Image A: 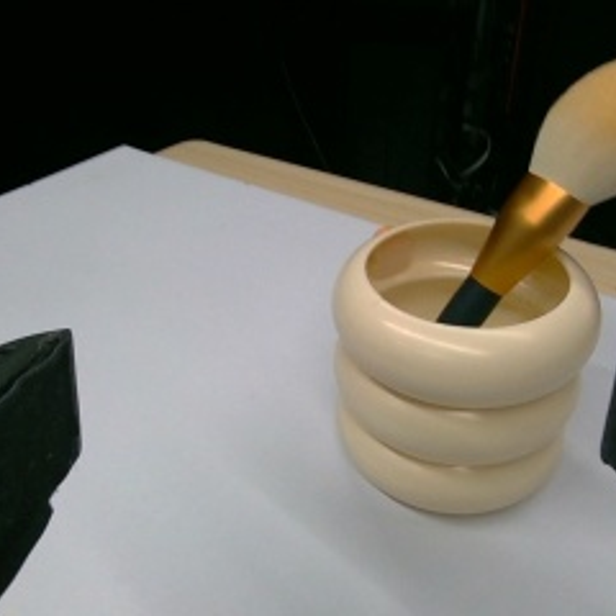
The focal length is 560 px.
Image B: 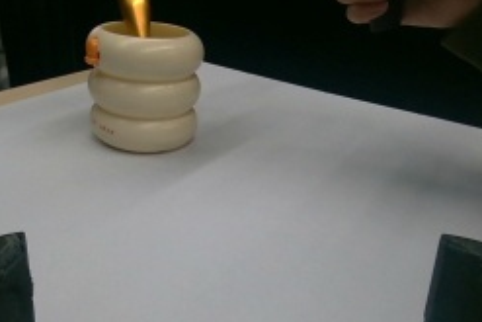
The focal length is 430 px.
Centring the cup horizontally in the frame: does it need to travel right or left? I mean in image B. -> right
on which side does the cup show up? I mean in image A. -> right
